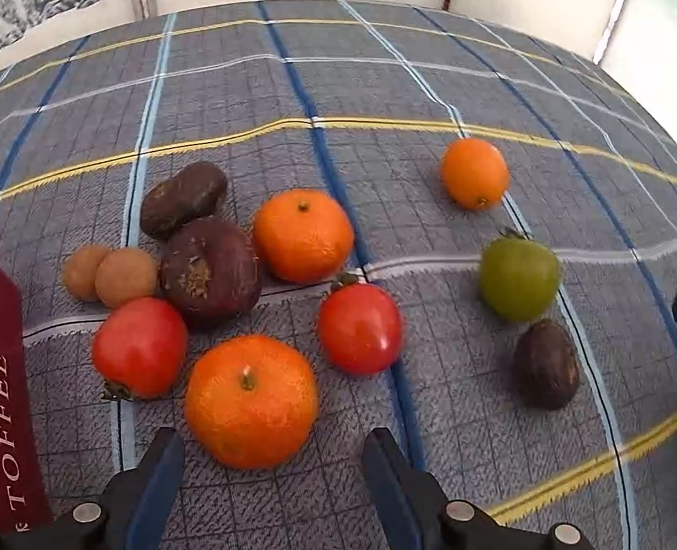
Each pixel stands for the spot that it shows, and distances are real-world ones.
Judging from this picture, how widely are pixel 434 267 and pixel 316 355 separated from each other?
70mm

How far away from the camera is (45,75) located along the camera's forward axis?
0.883 ft

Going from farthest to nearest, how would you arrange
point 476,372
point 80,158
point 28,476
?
point 80,158 → point 476,372 → point 28,476

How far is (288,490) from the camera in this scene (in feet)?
0.365

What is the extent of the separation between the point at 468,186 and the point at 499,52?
33.5 cm

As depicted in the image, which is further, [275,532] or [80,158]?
[80,158]

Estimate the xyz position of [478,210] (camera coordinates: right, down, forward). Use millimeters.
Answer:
(77, -37, 202)

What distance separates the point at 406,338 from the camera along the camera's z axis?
15.1 cm

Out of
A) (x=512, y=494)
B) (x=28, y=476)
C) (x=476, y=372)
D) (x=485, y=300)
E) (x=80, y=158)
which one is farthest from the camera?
(x=80, y=158)

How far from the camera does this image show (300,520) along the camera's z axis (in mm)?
105

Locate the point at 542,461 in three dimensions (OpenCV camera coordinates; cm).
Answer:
(8.7, 7.0, 13.0)

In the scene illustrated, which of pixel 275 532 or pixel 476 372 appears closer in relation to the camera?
pixel 275 532

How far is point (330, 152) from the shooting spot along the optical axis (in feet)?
0.690

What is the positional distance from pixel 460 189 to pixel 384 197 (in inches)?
1.55

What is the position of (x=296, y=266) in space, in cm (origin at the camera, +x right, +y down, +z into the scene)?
(-1.6, -0.3, 14.6)

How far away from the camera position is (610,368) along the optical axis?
0.161 metres

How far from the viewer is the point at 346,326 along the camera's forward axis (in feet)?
0.407

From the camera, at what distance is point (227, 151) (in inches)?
7.98

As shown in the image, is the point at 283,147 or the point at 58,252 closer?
the point at 58,252

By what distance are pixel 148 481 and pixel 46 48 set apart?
633mm

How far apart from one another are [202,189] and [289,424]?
0.322 ft

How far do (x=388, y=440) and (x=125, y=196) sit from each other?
0.170 meters

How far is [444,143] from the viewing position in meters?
0.235
